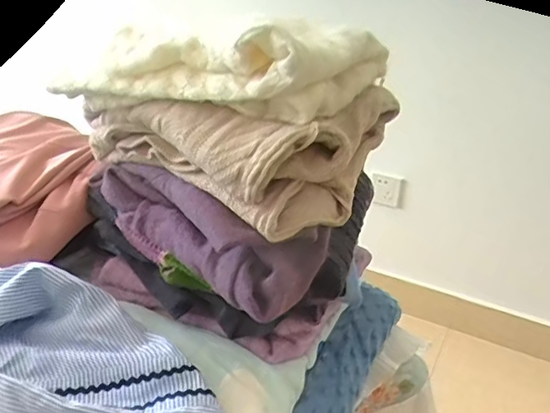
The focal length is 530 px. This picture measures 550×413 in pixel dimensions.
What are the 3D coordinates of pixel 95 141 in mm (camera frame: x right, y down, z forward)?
(-194, -71, 577)

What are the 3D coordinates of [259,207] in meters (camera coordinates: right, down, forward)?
(-0.014, 0.001, 0.469)

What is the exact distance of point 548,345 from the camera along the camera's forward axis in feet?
4.496

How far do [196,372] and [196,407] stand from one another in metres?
0.033

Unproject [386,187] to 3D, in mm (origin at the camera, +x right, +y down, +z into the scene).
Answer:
(325, -56, 1553)

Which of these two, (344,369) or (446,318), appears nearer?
(344,369)

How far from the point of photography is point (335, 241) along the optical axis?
0.559m

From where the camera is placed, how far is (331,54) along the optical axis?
1.620ft

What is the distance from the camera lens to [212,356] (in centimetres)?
53.9

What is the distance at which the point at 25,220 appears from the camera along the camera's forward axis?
60.6 centimetres

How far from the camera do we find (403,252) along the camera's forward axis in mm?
1477

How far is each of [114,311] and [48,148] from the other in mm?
265

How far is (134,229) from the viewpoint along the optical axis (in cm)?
56.5

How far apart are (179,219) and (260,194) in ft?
0.340

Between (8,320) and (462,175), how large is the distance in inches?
32.85

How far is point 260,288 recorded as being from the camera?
19.04 inches

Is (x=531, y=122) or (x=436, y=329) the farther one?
(x=436, y=329)

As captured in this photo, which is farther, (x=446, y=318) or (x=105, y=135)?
(x=446, y=318)

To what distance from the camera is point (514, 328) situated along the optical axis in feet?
4.609

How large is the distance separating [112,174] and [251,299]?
0.217 metres

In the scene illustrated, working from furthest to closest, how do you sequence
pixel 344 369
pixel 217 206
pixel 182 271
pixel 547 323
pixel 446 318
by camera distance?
1. pixel 446 318
2. pixel 547 323
3. pixel 344 369
4. pixel 182 271
5. pixel 217 206

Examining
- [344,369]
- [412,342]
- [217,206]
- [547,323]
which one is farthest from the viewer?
[547,323]

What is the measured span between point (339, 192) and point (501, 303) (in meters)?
1.049
